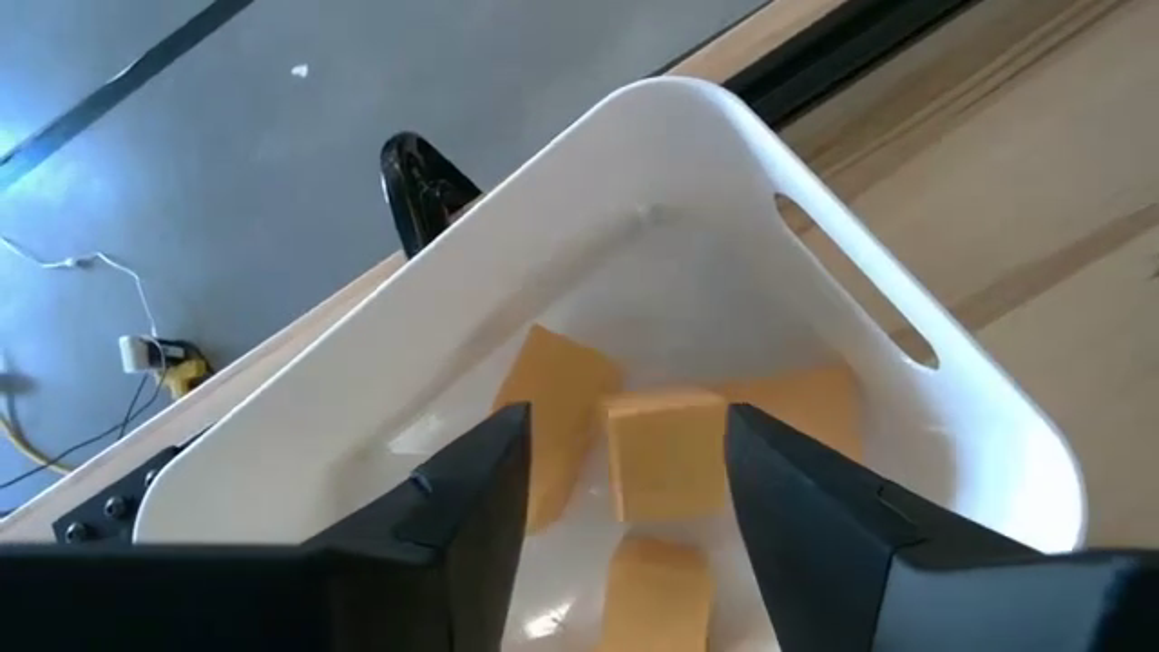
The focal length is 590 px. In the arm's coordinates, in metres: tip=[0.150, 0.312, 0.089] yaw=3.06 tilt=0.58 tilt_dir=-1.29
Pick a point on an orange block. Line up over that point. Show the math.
Orange block: pixel (669, 451)
Spot straight below the gripper: (671, 436)
Gap right in the image ≈ -0.001 m
Gap up in the image ≈ -0.004 m
Image right, in the arm's axes = (cos(yaw), sin(yaw)) = (cos(3.06), sin(3.06)) = (-0.997, 0.082)
Image up, in the arm's axes = (-sin(yaw), cos(yaw)) = (-0.082, -0.997)
Move = gap right · image right + gap up · image up = -0.001 · (-0.997, 0.082) + (-0.004) · (-0.082, -0.997) = (0.001, 0.004) m
New position = tip + move = (0.150, 0.312) + (0.001, 0.004) = (0.151, 0.316) m
Length of the move = √(0.001² + 0.004²) = 0.004 m
Lined up before moving (within 0.02 m)? 0.004 < 0.02, so yes
